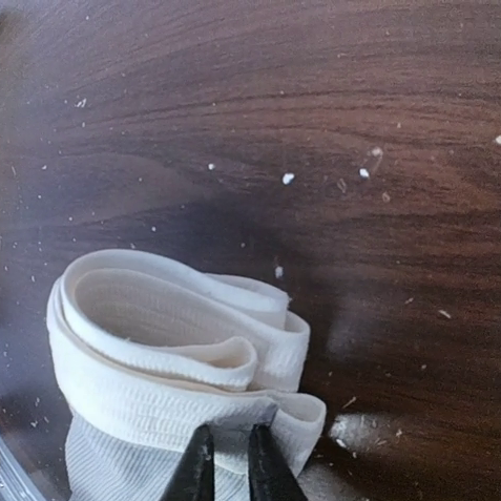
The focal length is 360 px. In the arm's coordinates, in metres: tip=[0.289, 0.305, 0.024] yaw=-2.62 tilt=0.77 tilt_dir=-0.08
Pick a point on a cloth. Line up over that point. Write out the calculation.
Cloth: pixel (160, 333)
Going straight down, the gripper lands at: (232, 441)
Gap right in the image ≈ -0.020 m
Gap up in the image ≈ 0.031 m
Image right, in the arm's axes = (cos(yaw), sin(yaw)) = (cos(-2.62), sin(-2.62)) = (-0.867, -0.498)
Image up, in the arm's axes = (-sin(yaw), cos(yaw)) = (0.498, -0.867)
Move = gap right × image right + gap up × image up = -0.020 × (-0.867, -0.498) + 0.031 × (0.498, -0.867) = (0.033, -0.017) m
Goal = tip + move = (0.289, 0.305) + (0.033, -0.017) = (0.322, 0.288) m
Length of the move = √(0.033² + (-0.017)²) = 0.037 m
Lined up before moving (within 0.02 m)? 0.037 ≥ 0.02, so no
